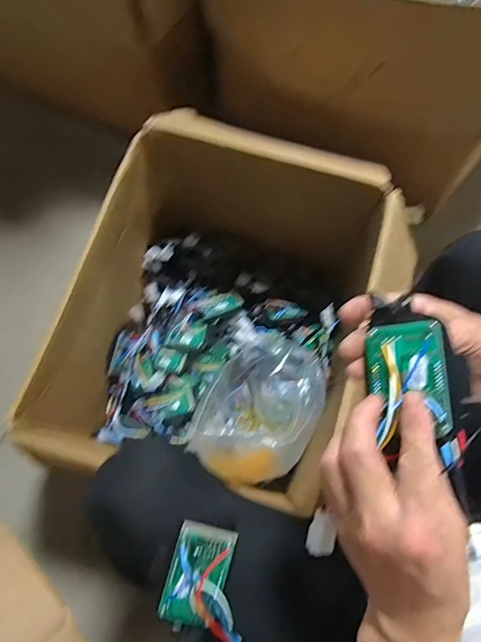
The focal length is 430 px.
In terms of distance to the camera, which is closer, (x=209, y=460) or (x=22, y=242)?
(x=209, y=460)

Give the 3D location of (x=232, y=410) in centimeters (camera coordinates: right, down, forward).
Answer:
(-1.4, 16.7, 79.1)

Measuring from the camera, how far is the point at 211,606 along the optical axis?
0.364m

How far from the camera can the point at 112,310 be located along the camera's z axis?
80.4 centimetres

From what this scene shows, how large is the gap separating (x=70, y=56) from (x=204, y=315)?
781mm

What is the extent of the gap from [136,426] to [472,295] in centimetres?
59.1

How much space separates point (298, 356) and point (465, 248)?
361 millimetres

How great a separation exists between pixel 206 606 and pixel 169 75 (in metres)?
1.189

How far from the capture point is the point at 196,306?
886 millimetres

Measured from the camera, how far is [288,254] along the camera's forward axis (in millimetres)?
950

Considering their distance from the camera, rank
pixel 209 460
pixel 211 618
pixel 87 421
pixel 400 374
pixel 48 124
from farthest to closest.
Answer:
1. pixel 48 124
2. pixel 87 421
3. pixel 209 460
4. pixel 211 618
5. pixel 400 374

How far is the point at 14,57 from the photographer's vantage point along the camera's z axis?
3.511ft

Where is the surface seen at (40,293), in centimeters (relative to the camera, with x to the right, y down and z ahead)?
(-53.8, -7.3, 115.3)

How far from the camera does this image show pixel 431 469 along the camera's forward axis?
0.258m

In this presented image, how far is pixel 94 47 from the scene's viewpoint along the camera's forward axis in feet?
3.604

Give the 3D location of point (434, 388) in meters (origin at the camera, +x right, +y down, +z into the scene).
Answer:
(0.130, 0.046, 0.284)

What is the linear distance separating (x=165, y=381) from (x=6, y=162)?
0.752 meters

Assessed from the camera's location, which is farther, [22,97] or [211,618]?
[22,97]

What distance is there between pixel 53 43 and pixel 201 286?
73.9cm

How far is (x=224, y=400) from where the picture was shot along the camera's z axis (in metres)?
0.793

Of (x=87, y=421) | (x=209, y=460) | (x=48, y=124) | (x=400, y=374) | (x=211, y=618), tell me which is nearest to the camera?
(x=400, y=374)

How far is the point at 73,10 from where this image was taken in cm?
105.1
